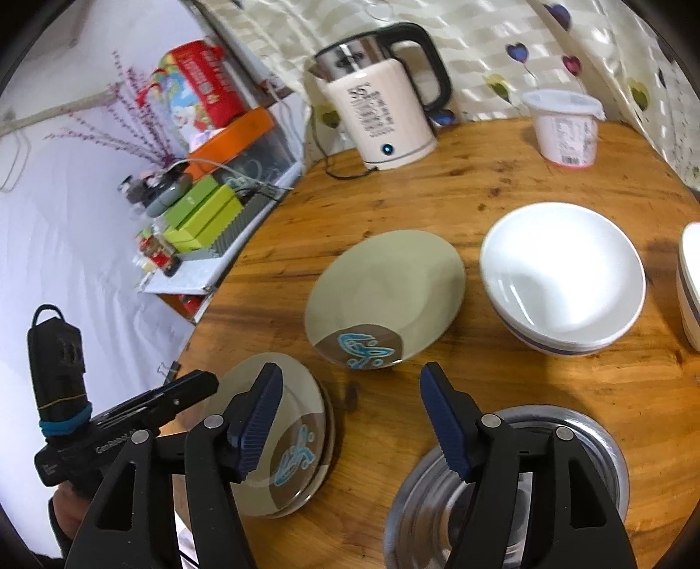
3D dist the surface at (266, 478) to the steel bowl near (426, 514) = 14 cm
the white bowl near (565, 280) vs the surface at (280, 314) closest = the white bowl near (565, 280)
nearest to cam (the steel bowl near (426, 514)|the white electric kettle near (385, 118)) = the steel bowl
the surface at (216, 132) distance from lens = 52 cm
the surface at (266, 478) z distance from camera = 18 cm
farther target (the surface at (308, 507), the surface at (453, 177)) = the surface at (453, 177)
